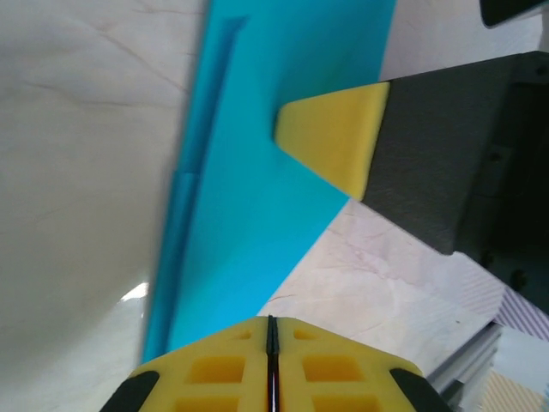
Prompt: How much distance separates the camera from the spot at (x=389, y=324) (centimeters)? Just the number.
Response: 23.7

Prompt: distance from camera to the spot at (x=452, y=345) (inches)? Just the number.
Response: 14.7

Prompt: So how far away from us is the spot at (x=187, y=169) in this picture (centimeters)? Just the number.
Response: 10.2

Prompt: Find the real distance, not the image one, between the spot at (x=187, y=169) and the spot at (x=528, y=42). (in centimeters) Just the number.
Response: 36.7

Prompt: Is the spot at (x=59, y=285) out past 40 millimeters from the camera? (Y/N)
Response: Y

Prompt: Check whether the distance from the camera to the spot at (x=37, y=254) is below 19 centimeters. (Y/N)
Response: Y

